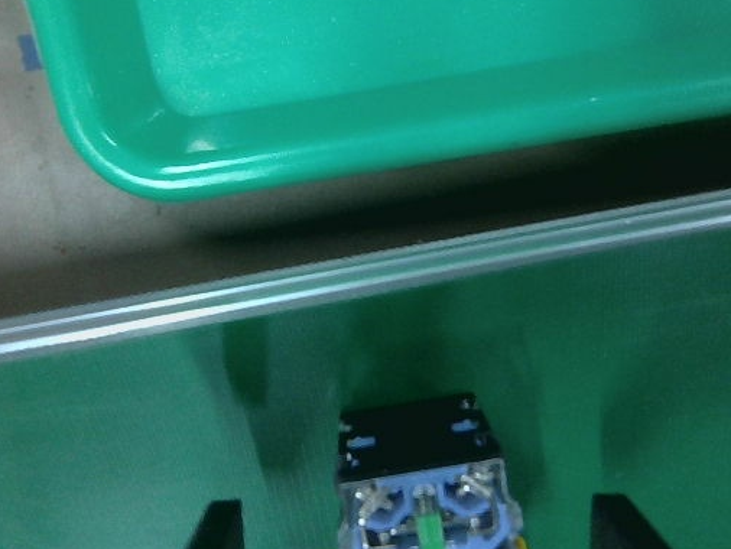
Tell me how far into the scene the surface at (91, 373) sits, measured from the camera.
14.9 cm
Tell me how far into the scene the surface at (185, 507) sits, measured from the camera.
15.9 cm
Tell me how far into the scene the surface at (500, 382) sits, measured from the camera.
15.4 cm
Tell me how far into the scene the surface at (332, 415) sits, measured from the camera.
15.5 cm
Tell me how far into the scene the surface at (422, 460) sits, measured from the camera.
14.2 cm
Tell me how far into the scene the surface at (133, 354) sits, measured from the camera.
14.8 cm
